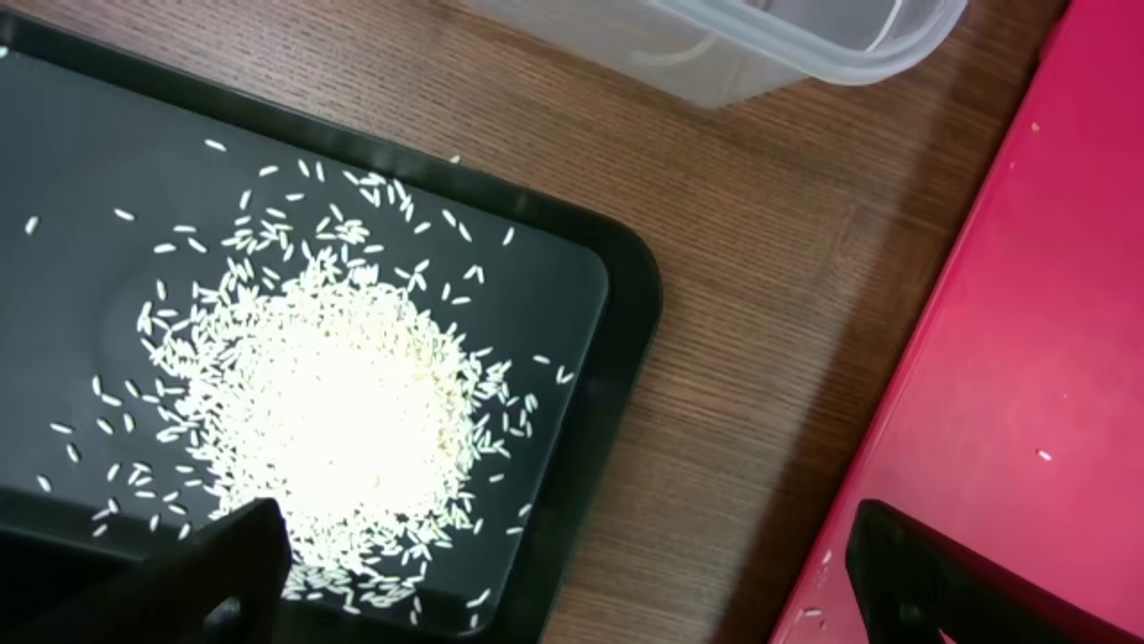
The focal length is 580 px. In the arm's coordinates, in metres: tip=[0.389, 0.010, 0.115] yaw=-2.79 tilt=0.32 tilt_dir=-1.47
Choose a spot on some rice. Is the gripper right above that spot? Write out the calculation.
Rice: pixel (340, 412)
Going straight down, the gripper lands at: (543, 365)
Gap right in the image: about -0.075 m
Gap up in the image: about -0.017 m
Image right, in the arm's axes = (cos(yaw), sin(yaw)) = (cos(-2.79), sin(-2.79)) = (-0.939, -0.344)
Image up, in the arm's axes = (-sin(yaw), cos(yaw)) = (0.344, -0.939)
Move = gap right * image right + gap up * image up = -0.075 * (-0.939, -0.344) + (-0.017) * (0.344, -0.939) = (0.065, 0.042) m
New position = tip + move = (0.389, 0.010) + (0.065, 0.042) = (0.454, 0.052) m
Length of the move = sqrt(0.065^2 + 0.042^2) = 0.077 m
Lined up (within 0.02 m)? 0.077 >= 0.02, so no
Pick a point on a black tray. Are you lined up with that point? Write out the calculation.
Black tray: pixel (108, 145)
Going straight down, the gripper lands at: (543, 365)
Gap right in the image: about -0.144 m
Gap up in the image: about 0.075 m
Image right, in the arm's axes = (cos(yaw), sin(yaw)) = (cos(-2.79), sin(-2.79)) = (-0.939, -0.344)
Image up, in the arm's axes = (-sin(yaw), cos(yaw)) = (0.344, -0.939)
Move = gap right * image right + gap up * image up = -0.144 * (-0.939, -0.344) + 0.075 * (0.344, -0.939) = (0.161, -0.021) m
New position = tip + move = (0.389, 0.010) + (0.161, -0.021) = (0.550, -0.011) m
Length of the move = sqrt(0.161^2 + (-0.021)^2) = 0.162 m
Lined up (within 0.02 m)? 0.162 >= 0.02, so no
